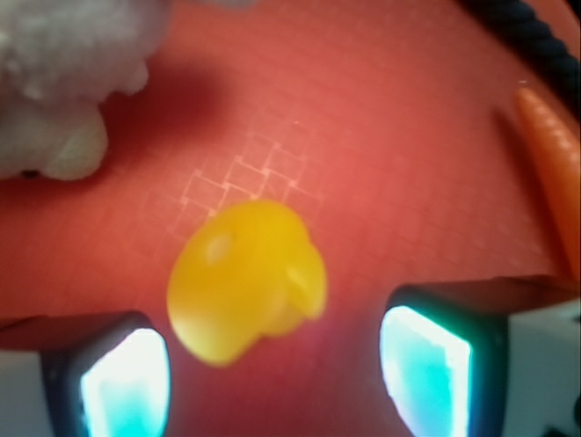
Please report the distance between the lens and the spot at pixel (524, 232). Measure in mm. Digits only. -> 95
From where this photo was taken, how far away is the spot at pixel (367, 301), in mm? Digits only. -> 82
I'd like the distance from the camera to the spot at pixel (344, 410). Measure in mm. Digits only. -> 77
